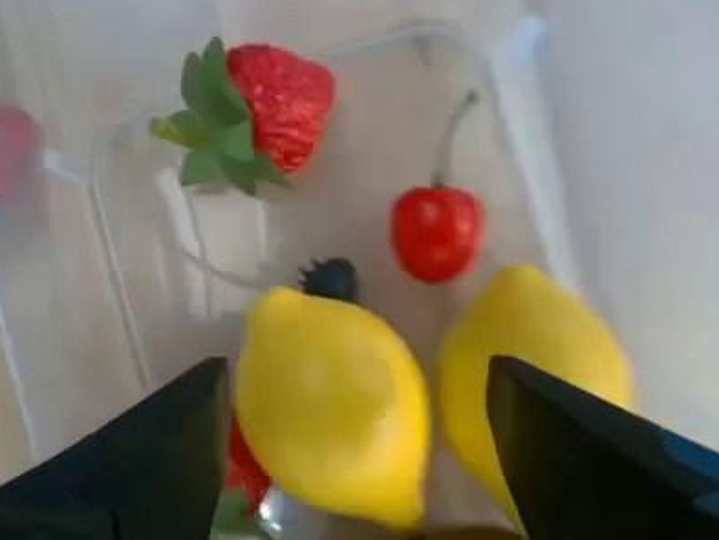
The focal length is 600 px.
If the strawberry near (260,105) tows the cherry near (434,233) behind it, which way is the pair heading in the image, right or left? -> left
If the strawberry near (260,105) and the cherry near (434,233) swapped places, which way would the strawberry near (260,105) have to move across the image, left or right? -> right
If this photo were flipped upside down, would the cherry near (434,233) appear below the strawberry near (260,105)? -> no
